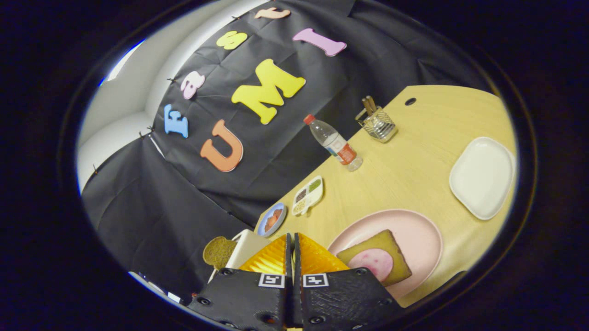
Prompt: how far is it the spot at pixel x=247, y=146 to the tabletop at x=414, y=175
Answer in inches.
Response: 32.8 inches

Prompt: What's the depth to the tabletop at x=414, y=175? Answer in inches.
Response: 9.3 inches

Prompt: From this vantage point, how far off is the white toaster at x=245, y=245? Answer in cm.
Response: 24.4 centimeters

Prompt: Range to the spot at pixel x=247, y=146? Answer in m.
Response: 0.844 meters

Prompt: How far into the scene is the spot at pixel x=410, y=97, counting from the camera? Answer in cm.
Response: 41.1 centimeters

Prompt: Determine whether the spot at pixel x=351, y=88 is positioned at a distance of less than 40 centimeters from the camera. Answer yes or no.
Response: no

